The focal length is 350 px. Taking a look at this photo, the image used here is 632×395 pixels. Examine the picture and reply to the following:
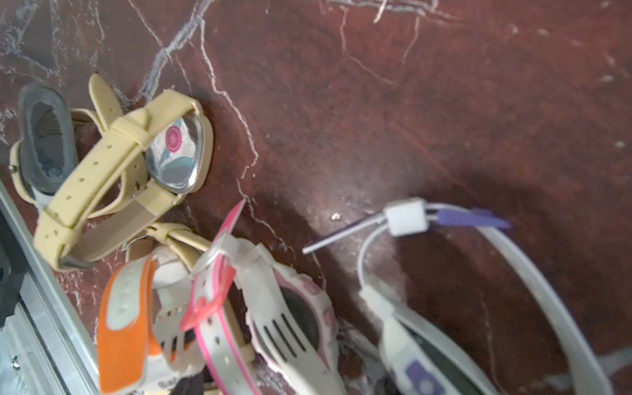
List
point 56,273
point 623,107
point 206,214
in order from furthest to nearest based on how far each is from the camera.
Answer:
point 56,273 > point 206,214 > point 623,107

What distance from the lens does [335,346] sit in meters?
0.109

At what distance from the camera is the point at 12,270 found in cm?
21.8

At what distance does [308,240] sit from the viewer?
12.1cm

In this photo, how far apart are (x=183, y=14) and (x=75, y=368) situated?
20.8 centimetres

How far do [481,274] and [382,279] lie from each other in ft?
0.089

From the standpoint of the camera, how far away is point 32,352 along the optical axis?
0.230 meters

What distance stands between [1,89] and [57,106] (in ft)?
0.477

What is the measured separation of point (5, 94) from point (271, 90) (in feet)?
0.760

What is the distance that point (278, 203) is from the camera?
0.413ft

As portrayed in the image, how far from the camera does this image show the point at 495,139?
0.308ft

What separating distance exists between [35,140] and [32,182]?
1.7 centimetres

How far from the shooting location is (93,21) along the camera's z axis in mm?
170

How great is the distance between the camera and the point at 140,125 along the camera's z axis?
11.9 centimetres

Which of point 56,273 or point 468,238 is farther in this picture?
point 56,273

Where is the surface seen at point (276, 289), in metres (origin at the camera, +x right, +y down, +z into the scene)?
(-0.013, 0.027, 0.108)

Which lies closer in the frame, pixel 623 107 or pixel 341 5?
pixel 623 107

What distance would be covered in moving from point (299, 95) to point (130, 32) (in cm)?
10.0

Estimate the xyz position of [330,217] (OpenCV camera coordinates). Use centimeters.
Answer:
(0.4, 0.6, 11.7)

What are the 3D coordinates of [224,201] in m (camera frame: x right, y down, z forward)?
(-0.038, 0.002, 0.138)

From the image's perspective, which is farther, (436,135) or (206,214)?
(206,214)

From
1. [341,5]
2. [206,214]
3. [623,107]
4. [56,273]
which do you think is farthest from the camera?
[56,273]

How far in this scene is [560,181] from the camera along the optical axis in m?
0.089
